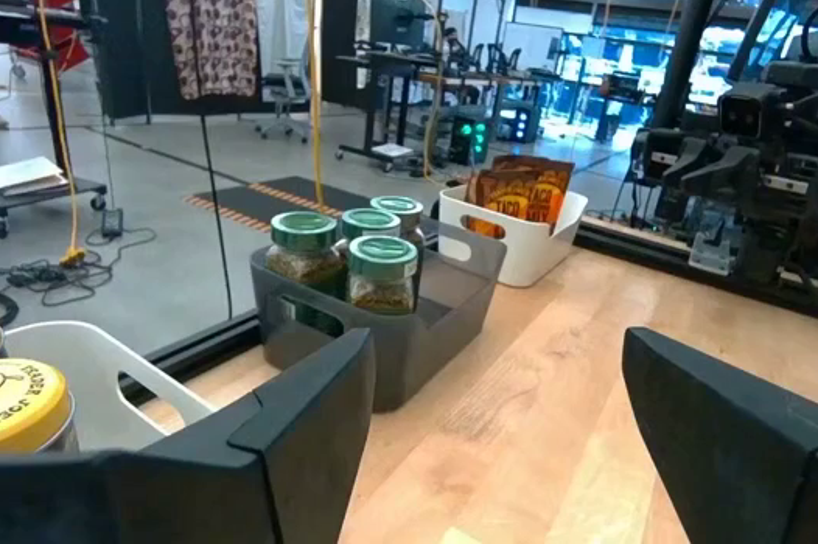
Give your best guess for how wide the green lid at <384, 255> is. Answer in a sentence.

The estimated width of the green lid at <384, 255> is 4.2 cm.

